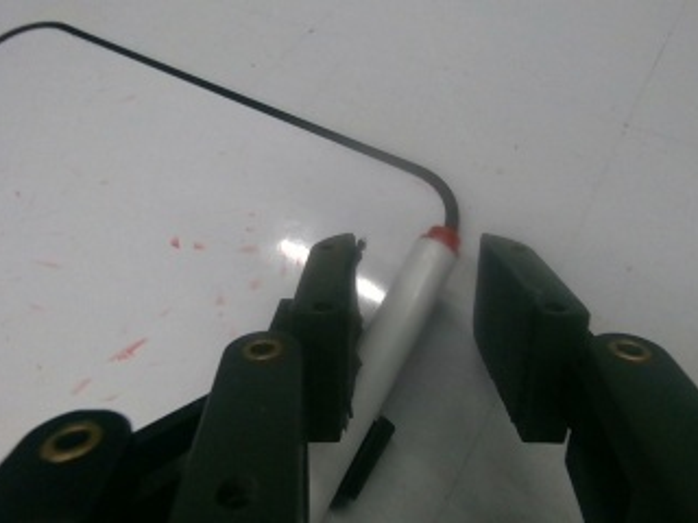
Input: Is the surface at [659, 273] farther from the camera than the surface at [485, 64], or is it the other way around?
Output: The surface at [485, 64]
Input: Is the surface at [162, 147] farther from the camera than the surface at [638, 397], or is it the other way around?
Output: The surface at [162, 147]
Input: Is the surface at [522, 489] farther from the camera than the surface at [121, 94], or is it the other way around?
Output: The surface at [121, 94]
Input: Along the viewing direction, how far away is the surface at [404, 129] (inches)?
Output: Roughly 6.0 inches
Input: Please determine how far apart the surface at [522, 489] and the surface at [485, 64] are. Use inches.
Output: Roughly 5.4 inches
